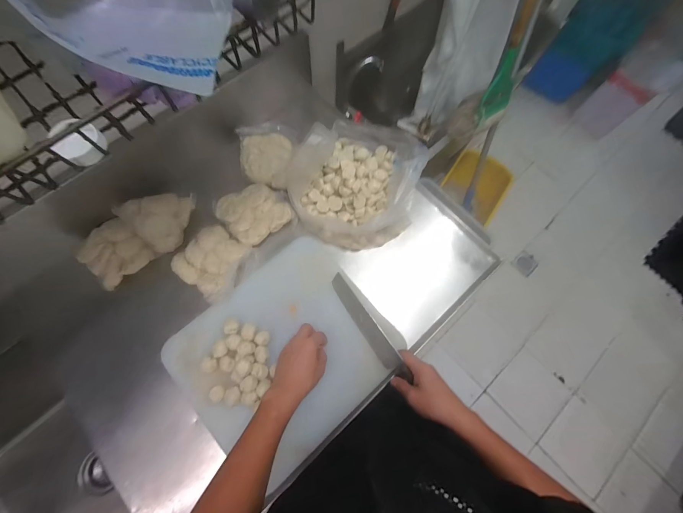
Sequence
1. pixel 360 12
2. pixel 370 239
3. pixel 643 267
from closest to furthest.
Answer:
pixel 370 239 → pixel 360 12 → pixel 643 267

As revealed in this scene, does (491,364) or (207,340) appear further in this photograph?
(491,364)

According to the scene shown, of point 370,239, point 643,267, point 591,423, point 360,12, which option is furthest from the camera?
point 643,267

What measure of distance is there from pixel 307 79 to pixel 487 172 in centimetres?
108.0

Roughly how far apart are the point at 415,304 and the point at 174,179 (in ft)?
2.234

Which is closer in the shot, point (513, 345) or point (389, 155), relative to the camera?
point (389, 155)

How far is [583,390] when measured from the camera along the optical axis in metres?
1.425

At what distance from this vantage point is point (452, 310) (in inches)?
25.77

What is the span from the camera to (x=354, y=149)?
70.3cm

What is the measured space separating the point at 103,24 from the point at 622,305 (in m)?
2.299

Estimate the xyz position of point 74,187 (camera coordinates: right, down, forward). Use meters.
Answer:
(-0.545, -0.141, 0.587)

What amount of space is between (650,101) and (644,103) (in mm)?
55

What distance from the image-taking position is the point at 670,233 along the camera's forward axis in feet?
5.668

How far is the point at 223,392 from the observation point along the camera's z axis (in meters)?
0.544

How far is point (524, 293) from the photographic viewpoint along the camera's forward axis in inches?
62.34

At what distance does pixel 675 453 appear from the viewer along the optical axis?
4.398 feet

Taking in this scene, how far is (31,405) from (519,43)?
2.014 metres

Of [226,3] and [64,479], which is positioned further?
[64,479]

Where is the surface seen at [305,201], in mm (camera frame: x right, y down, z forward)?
(-81, -124, 645)

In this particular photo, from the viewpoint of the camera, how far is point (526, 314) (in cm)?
155.3

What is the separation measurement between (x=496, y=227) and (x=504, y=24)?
3.032 feet

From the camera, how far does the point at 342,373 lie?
593 millimetres

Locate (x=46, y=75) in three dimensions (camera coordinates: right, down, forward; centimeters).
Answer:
(-28.6, -17.5, 27.9)
